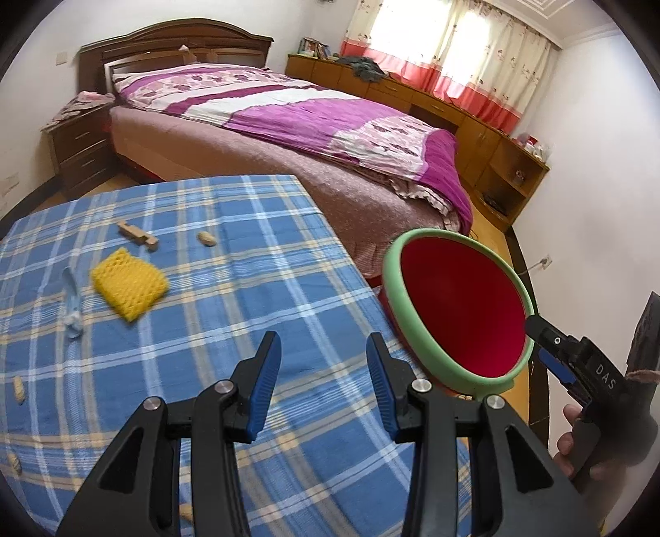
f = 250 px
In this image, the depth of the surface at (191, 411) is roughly 2.6 inches.
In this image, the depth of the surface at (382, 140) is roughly 34.6 inches.
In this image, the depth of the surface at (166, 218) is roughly 10.7 inches.
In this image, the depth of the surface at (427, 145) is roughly 40.1 inches.
